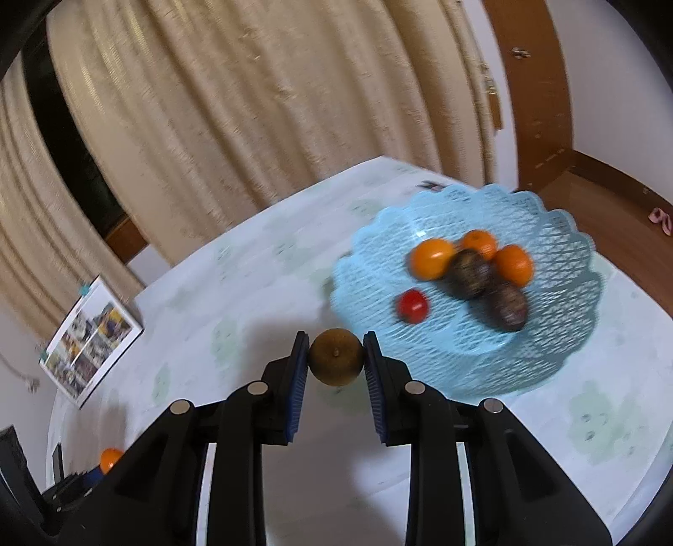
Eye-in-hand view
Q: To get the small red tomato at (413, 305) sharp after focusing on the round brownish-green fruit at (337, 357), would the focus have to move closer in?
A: no
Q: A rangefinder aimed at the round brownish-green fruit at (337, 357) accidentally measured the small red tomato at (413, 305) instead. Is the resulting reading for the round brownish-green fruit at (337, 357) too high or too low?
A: too high
